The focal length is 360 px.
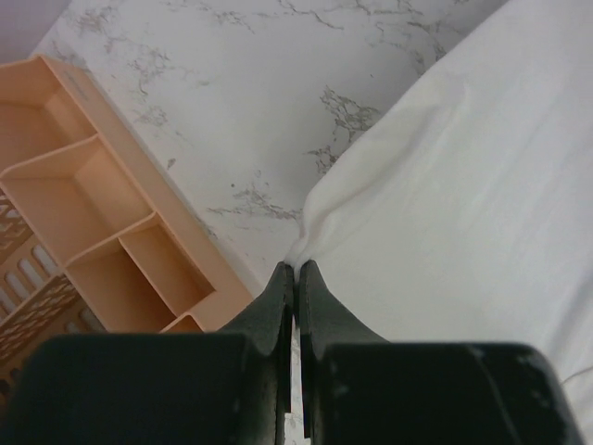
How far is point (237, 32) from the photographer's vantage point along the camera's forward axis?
302 millimetres

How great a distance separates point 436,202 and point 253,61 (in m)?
0.187

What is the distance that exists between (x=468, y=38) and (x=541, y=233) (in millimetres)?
151

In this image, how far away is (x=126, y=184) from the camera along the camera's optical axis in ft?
1.024

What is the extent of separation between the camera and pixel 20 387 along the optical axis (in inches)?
1.25

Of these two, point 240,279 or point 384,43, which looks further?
point 240,279

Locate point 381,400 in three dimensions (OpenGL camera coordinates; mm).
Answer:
(7, -15, -30)

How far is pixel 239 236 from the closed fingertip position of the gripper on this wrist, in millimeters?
183

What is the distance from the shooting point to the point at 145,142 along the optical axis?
329 mm

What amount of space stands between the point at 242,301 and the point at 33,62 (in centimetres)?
26.4

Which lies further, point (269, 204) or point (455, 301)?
point (269, 204)

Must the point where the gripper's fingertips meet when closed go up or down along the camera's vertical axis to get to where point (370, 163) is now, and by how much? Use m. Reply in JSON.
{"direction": "up", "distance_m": 0.052}

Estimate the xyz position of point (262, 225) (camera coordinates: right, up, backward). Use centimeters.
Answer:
(-3.4, -0.2, -31.9)

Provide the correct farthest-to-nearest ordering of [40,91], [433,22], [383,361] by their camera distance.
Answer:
1. [40,91]
2. [433,22]
3. [383,361]

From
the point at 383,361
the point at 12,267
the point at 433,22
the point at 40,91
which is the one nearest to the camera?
the point at 383,361

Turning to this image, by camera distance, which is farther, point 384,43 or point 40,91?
point 40,91

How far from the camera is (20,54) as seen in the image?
0.333m

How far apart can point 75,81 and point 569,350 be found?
1.498 feet

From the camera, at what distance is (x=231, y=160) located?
1.039 ft

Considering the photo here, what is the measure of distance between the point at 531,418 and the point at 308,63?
0.303 meters

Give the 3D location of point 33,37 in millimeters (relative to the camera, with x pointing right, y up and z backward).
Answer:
(-246, 171, -330)

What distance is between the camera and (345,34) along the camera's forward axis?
0.286 meters

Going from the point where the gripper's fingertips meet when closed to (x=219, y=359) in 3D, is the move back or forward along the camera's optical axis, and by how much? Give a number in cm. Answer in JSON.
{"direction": "back", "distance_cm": 11.6}

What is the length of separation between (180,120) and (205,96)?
0.103 feet

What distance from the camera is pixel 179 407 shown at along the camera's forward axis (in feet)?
0.099

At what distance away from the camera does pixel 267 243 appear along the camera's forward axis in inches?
12.59

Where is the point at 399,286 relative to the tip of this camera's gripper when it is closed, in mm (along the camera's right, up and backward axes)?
(77, -29, -130)
